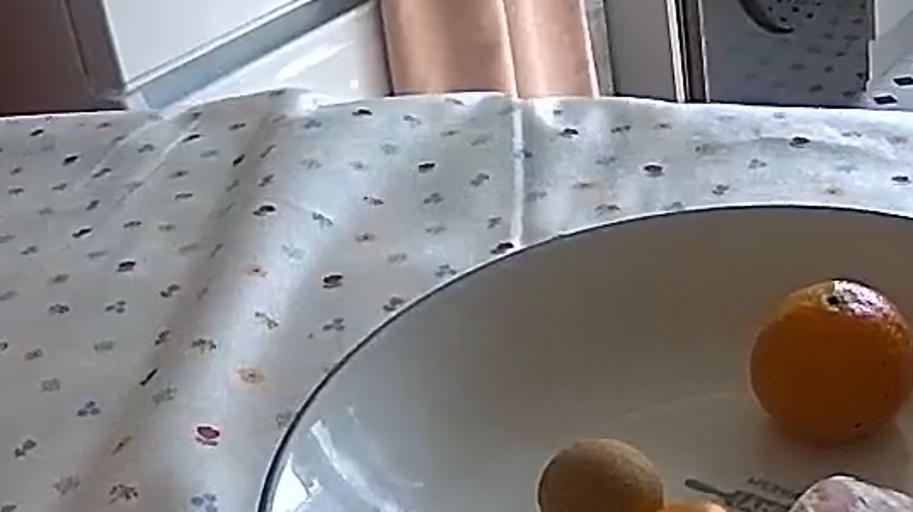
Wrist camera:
the small orange at (838,352) width estimate: 3.9 centimetres.
